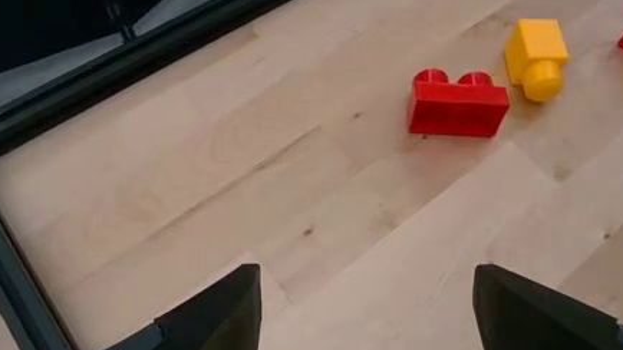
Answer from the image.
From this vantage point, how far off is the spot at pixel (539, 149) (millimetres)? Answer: About 336 millimetres.
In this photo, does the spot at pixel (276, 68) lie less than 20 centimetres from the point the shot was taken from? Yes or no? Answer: No.
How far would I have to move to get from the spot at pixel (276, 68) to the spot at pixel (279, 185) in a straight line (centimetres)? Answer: About 10.4 centimetres.
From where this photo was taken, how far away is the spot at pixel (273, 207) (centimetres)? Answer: About 31.4 centimetres.
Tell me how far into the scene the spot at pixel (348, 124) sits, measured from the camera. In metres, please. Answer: About 0.347 metres.
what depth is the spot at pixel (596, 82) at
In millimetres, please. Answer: About 367 millimetres.
